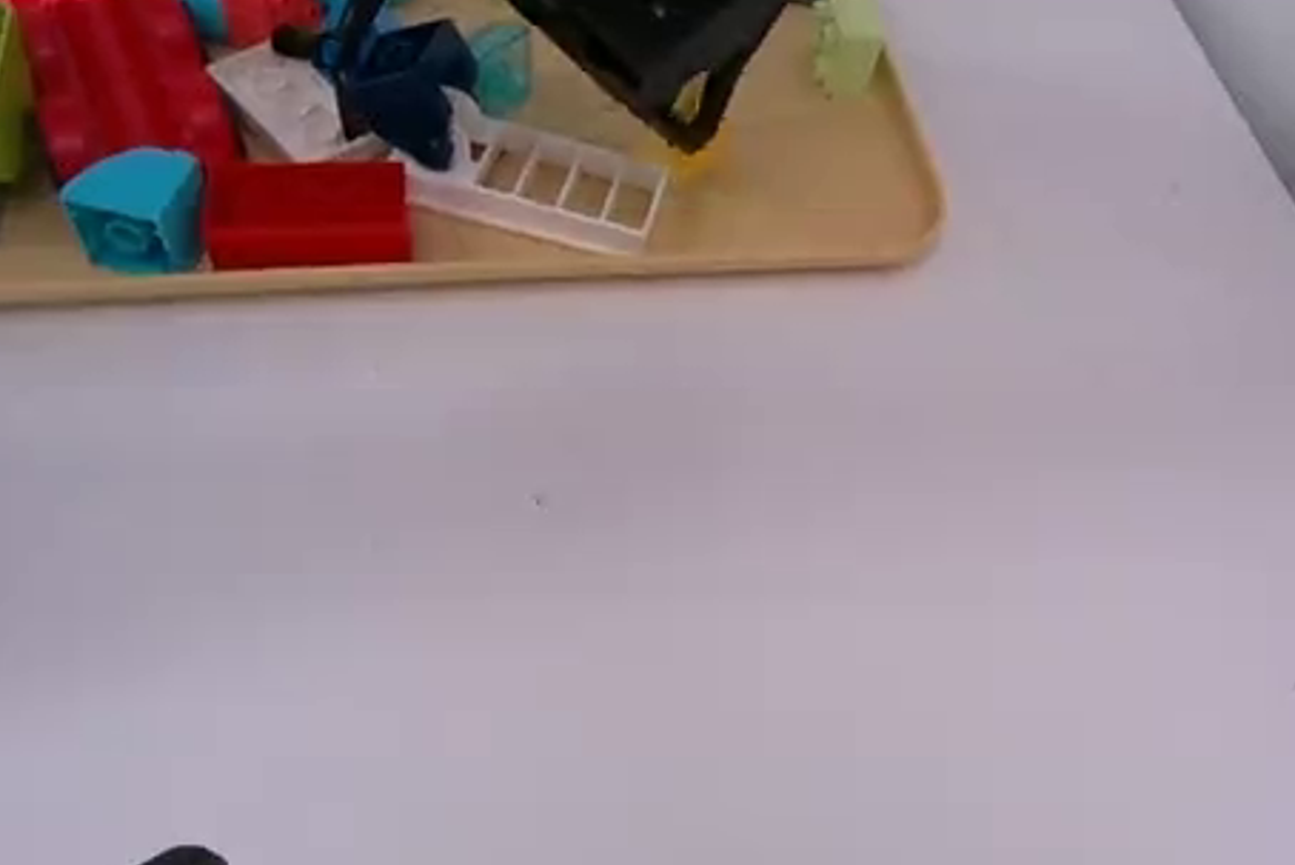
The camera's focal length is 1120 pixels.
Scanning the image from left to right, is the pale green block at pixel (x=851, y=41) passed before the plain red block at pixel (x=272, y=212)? No
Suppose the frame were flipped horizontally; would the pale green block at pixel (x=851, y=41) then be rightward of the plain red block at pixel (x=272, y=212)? No
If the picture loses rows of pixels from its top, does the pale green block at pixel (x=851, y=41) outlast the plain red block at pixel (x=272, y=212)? No
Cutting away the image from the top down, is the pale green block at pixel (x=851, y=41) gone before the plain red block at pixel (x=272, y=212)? Yes
